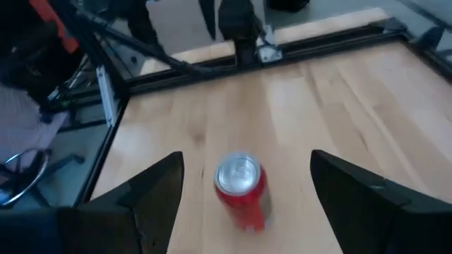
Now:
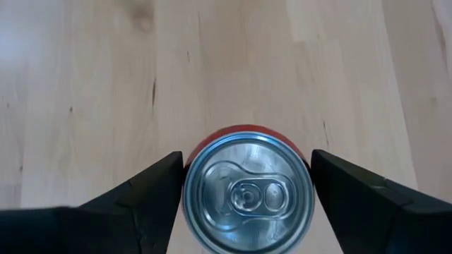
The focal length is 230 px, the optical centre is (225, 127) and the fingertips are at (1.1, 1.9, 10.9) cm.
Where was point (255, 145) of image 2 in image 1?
[243, 160]
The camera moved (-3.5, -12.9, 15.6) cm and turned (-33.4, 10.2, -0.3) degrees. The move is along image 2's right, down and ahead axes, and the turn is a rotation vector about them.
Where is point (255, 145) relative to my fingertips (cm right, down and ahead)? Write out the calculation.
Match in image 1: (243, 160)
Lens distortion: small
Corrected for the turn = (243, 160) rotated by (33.4, -10.2, 0.3) degrees = (201, 18)
Disparity in y = 18 − 145 = -127 px
Pixels from centre = 18 − 127 = -109 px
Depth = (focal length × move down − pixels from centre × move ahead) ÷ disparity = (230 × (-12.9) − (-109) × 15.6) ÷ (-127) = (-2967 − (-1700.4)) ÷ (-127) = -1266.6 ÷ (-127) = 10.0 cm
Right of the camera = (x − centre x) × depth ÷ focal length = (255 − 225) × 10.0 ÷ 230 = 1.3 cm
Down from the camera = (y − centre y) × depth ÷ focal length = (145 − 127) × 10.0 ÷ 230 = 0.8 cm
Offset = (right, down, depth) − fingertips = (1.3, 0.8, 10.0) − (1.1, 1.9, 10.9) = (0.2, -1.1, -0.9) cm
Between the fingers? maybe
